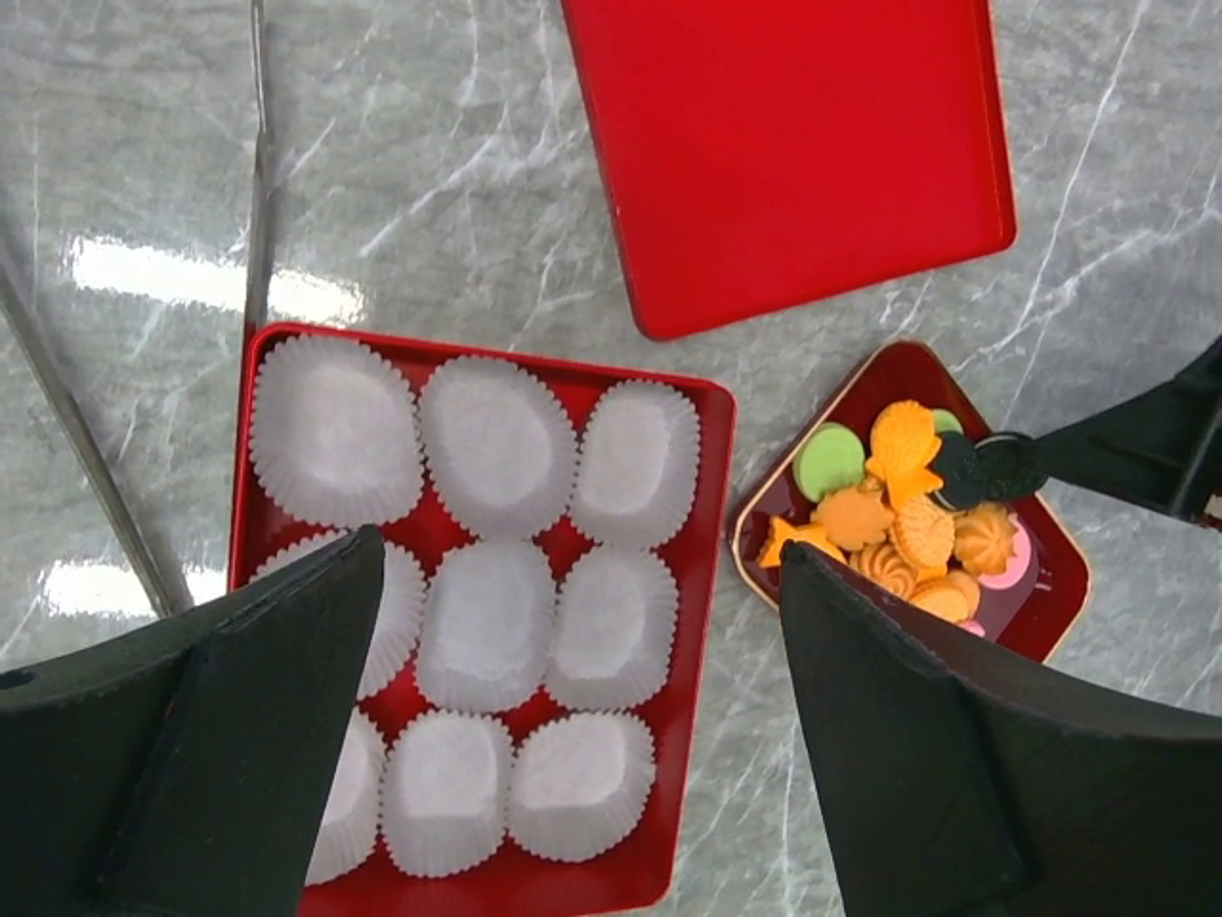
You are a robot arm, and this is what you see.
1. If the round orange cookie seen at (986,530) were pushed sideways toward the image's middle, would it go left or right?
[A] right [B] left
B
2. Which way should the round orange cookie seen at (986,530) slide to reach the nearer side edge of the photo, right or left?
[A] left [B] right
B
